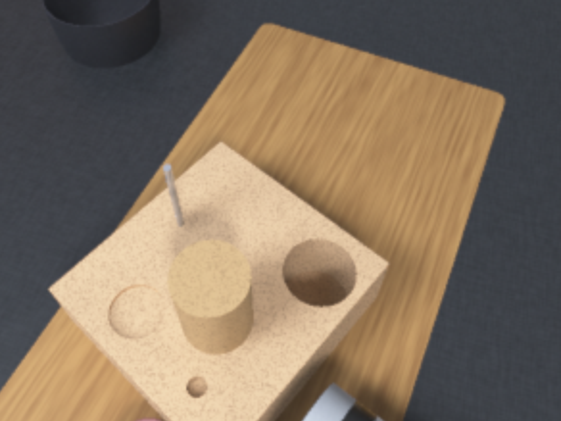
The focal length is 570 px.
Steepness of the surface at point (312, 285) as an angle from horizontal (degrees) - 0 degrees
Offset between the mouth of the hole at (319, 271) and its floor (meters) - 0.05 m
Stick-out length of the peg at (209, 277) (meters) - 0.06 m
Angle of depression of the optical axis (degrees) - 59 degrees
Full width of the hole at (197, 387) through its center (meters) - 0.01 m
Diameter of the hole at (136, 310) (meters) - 0.03 m
